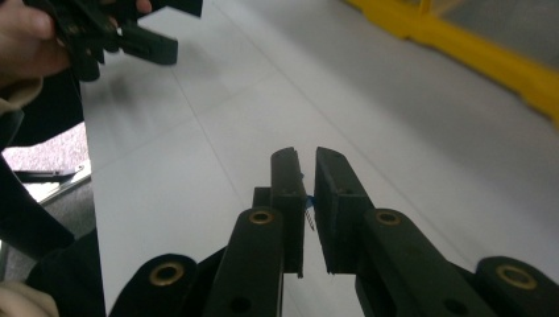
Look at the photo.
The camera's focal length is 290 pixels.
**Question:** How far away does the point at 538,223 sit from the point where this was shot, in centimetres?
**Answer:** 15.8 centimetres from the camera.

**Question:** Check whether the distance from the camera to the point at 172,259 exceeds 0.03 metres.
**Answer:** Yes

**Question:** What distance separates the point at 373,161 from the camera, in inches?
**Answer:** It's roughly 8.0 inches from the lens.

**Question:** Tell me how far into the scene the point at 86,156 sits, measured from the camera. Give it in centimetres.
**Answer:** Roughly 125.7 centimetres.

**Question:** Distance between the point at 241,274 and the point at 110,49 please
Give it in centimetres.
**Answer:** It's about 22.6 centimetres.

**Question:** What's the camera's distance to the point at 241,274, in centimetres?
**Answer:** Somewhere near 5.4 centimetres.

